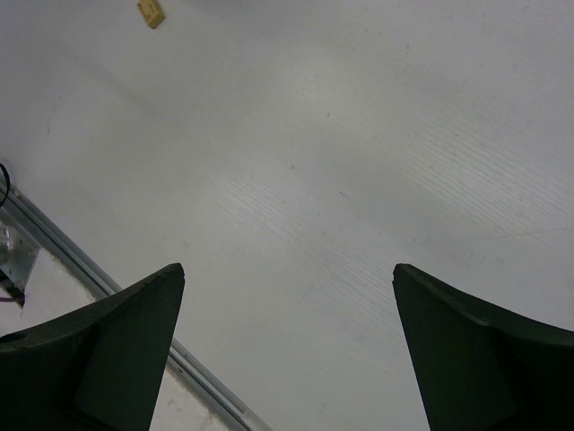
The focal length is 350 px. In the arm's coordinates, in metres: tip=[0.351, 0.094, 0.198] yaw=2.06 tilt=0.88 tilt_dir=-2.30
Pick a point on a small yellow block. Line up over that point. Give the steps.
Small yellow block: pixel (150, 15)
Spot straight below the gripper: (372, 233)
Gap right in the image ≈ -0.260 m
Gap up in the image ≈ 0.259 m
Image right, in the arm's axes = (cos(yaw), sin(yaw)) = (cos(2.06), sin(2.06)) = (-0.470, 0.883)
Image up, in the arm's axes = (-sin(yaw), cos(yaw)) = (-0.883, -0.470)
Move = gap right × image right + gap up × image up = -0.260 × (-0.470, 0.883) + 0.259 × (-0.883, -0.470) = (-0.106, -0.351) m
Goal = tip + move = (0.351, 0.094) + (-0.106, -0.351) = (0.245, -0.257) m
Length of the move = √((-0.106)² + (-0.351)²) = 0.367 m
Lined up before the move (within 0.02 m)? 0.367 ≥ 0.02, so no
